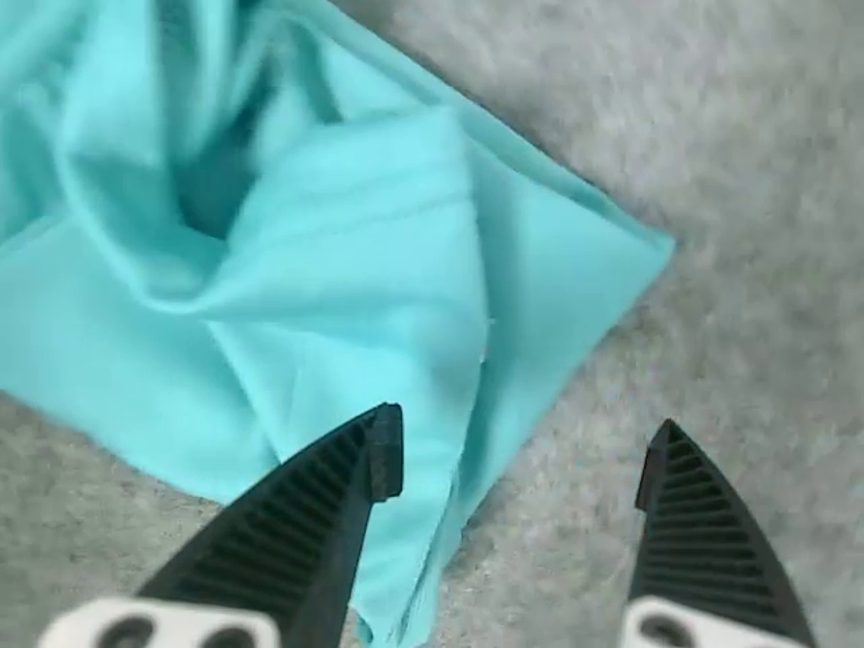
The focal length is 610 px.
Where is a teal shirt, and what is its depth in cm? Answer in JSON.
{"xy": [272, 235], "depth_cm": 15.0}
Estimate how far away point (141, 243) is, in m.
0.153
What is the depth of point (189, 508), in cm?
18.9
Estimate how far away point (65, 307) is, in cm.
16.8
